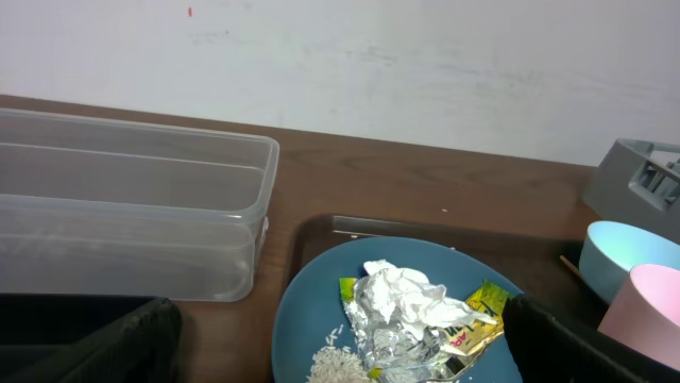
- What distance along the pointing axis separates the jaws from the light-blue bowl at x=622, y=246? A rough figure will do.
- 25 cm
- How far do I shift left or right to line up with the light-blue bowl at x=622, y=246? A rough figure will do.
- 31 cm to the right
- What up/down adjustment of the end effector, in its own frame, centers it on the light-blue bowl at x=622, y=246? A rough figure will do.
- 15 cm down
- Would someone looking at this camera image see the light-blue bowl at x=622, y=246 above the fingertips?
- yes
